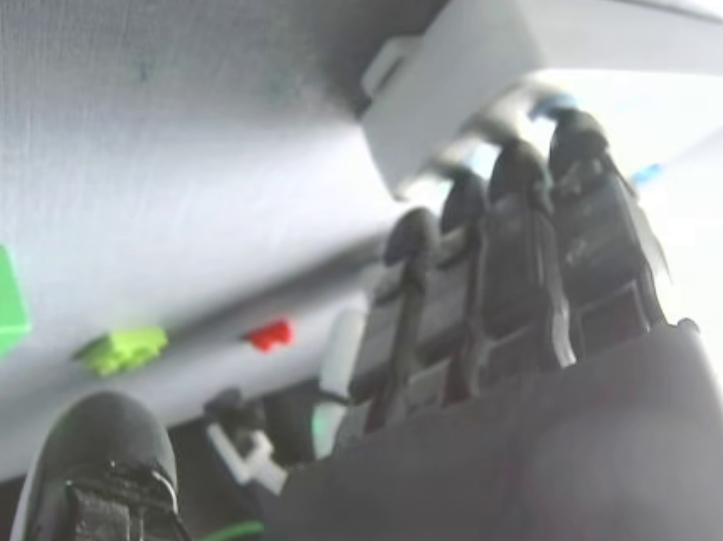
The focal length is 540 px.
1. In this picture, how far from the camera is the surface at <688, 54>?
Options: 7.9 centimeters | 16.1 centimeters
16.1 centimeters
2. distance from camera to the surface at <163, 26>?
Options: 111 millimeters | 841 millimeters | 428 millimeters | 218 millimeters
111 millimeters
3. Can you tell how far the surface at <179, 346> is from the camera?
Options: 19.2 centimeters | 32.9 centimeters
32.9 centimeters
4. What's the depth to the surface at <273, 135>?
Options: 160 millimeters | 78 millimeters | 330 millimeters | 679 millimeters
160 millimeters
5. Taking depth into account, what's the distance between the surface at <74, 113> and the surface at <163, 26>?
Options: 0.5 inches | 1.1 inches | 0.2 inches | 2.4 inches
1.1 inches
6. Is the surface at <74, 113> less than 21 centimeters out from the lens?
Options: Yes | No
Yes
